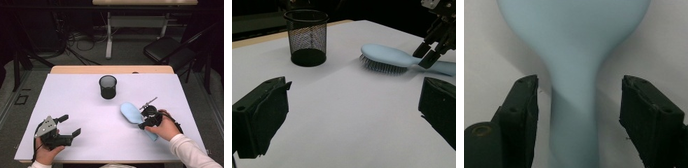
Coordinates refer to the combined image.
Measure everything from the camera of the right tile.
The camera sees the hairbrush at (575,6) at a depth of 3.7 inches.
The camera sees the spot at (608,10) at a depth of 3.7 inches.
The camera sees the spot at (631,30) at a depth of 3.9 inches.
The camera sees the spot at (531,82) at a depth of 3.5 inches.
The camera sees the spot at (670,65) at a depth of 5.1 inches.
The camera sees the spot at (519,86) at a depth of 3.3 inches.
